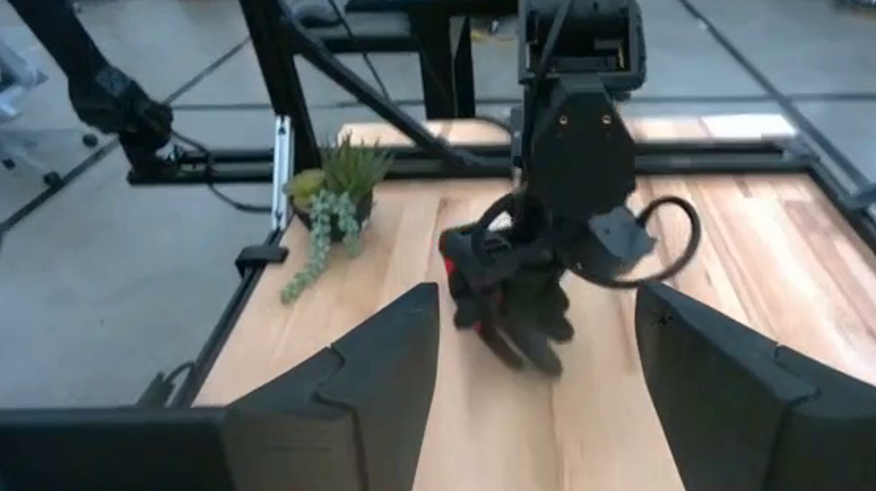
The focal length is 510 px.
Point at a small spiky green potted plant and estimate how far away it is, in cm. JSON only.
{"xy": [330, 191], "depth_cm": 60.3}
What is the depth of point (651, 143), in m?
0.773
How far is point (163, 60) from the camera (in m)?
3.751
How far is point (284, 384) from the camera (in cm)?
6.2
